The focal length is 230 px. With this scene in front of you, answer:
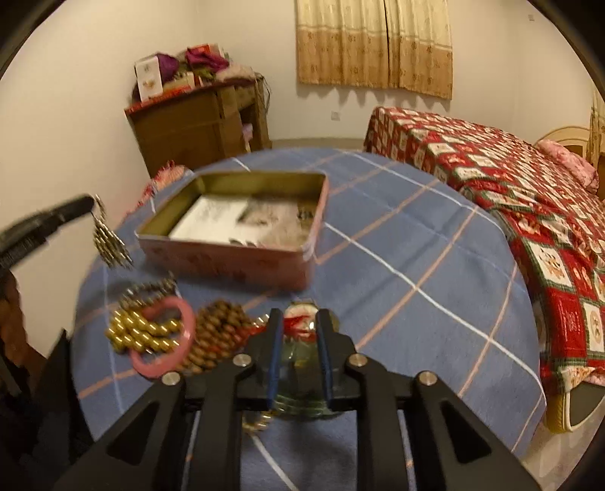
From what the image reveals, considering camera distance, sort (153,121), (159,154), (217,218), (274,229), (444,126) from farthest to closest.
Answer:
(159,154)
(153,121)
(444,126)
(217,218)
(274,229)

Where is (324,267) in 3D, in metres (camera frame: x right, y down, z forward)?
(0.029, 0.010, 0.230)

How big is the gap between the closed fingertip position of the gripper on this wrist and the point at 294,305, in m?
0.058

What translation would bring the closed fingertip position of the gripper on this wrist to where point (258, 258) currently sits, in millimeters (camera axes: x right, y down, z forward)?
(-32, -36, 62)

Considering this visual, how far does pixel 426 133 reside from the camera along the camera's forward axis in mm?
639

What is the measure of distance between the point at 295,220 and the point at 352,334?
0.531 feet

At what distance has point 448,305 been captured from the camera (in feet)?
0.578

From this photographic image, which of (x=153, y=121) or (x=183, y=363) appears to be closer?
(x=183, y=363)

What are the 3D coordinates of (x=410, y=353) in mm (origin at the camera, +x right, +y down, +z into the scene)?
(90, 75, 153)

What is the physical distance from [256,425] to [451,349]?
0.159 metres

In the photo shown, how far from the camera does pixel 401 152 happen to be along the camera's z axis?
2.739ft

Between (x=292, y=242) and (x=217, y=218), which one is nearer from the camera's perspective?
(x=292, y=242)

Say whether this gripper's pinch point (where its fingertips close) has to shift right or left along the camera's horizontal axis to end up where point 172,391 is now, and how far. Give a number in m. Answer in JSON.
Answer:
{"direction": "left", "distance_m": 0.040}

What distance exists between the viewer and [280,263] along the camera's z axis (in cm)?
18.9

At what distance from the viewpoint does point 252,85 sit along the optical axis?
144.2 centimetres

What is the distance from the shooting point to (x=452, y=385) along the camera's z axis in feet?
0.407

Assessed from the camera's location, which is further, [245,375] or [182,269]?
[182,269]

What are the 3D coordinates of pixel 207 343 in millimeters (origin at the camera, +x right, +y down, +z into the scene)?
(-62, 61, 148)

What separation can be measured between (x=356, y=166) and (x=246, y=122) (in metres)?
1.705

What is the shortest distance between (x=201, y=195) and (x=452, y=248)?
0.362 meters

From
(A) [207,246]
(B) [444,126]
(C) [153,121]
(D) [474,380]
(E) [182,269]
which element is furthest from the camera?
(C) [153,121]

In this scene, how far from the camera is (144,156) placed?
44.99 inches

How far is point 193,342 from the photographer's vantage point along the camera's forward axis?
0.157 meters

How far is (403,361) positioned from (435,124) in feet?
3.587

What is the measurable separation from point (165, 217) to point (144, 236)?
6.4 centimetres

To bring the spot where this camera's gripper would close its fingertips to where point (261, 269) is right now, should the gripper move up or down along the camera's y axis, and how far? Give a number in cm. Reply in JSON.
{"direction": "up", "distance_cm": 2.6}

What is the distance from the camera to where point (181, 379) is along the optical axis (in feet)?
0.206
